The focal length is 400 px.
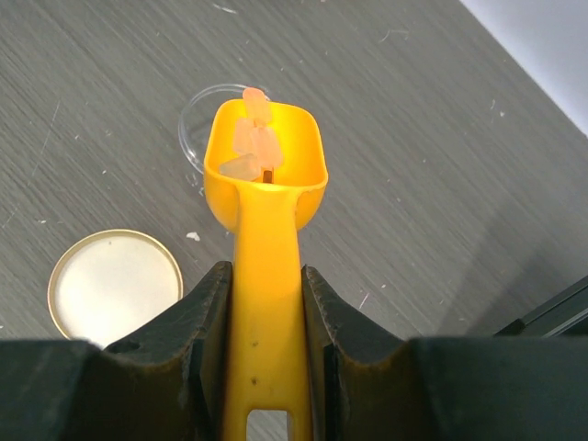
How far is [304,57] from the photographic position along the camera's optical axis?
0.41 metres

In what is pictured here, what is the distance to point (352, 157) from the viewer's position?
393 mm

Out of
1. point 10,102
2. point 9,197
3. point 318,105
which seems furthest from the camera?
point 318,105

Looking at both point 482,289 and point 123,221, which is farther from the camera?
point 482,289

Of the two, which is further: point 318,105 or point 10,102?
point 318,105

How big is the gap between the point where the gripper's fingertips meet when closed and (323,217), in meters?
0.21

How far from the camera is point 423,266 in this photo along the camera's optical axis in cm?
38.0

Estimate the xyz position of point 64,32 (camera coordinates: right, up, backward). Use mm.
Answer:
(-191, 157, -321)

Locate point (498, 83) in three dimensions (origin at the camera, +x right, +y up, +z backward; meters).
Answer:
(0.266, 0.179, -0.531)

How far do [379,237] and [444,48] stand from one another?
0.959 feet

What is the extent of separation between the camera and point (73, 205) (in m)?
0.28

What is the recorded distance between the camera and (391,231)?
38.1cm

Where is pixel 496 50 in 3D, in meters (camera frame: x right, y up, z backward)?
(0.275, 0.232, -0.554)

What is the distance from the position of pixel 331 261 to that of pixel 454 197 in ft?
0.56

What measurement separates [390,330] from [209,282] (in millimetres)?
262

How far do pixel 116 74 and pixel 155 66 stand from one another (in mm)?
35

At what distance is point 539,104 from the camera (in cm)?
54.9

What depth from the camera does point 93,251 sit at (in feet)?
0.88

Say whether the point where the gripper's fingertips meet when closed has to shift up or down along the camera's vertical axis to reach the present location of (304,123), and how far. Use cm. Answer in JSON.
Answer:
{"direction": "up", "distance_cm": 7.3}

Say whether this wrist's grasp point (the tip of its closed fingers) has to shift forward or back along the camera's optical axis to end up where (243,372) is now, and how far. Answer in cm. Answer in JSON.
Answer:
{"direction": "back", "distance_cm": 4.5}

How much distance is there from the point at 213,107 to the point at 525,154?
387mm

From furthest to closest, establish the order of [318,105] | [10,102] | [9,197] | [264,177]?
[318,105] → [10,102] → [9,197] → [264,177]

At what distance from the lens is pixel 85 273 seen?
0.862 ft

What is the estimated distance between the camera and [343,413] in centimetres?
6.1

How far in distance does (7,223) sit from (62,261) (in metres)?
0.05

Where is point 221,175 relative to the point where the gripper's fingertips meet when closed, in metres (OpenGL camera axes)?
(-0.022, 0.041, -0.031)
